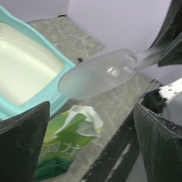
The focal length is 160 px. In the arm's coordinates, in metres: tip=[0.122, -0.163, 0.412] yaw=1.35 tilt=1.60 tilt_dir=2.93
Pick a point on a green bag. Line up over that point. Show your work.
Green bag: pixel (64, 140)
Where the gripper would land: (52, 178)
Gap right in the picture ~ -0.001 m
Gap up in the picture ~ 0.040 m
Picture right, in the arm's axes = (cos(yaw), sin(yaw)) = (cos(1.35), sin(1.35)) = (0.219, 0.976)
Picture up, in the arm's axes = (-sin(yaw), cos(yaw)) = (-0.976, 0.219)
Move = gap right * picture right + gap up * picture up = -0.001 * (0.219, 0.976) + 0.040 * (-0.976, 0.219) = (-0.039, 0.008) m
Target = tip + move = (0.122, -0.163) + (-0.039, 0.008) = (0.083, -0.155) m
Distance to move = sqrt((-0.039)**2 + 0.008**2) = 0.040 m
Lined up to begin with (within 0.02 m)? 0.040 >= 0.02, so no
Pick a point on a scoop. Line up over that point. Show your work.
Scoop: pixel (98, 72)
Where the gripper would land: (52, 178)
Gap right in the picture ~ 0.012 m
Gap up in the picture ~ 0.070 m
Picture right, in the arm's axes = (cos(yaw), sin(yaw)) = (cos(1.35), sin(1.35)) = (0.219, 0.976)
Picture up, in the arm's axes = (-sin(yaw), cos(yaw)) = (-0.976, 0.219)
Move = gap right * picture right + gap up * picture up = 0.012 * (0.219, 0.976) + 0.070 * (-0.976, 0.219) = (-0.066, 0.027) m
Target = tip + move = (0.122, -0.163) + (-0.066, 0.027) = (0.056, -0.136) m
Distance to move = sqrt((-0.066)**2 + 0.027**2) = 0.071 m
Lined up to begin with (within 0.02 m)? 0.071 >= 0.02, so no
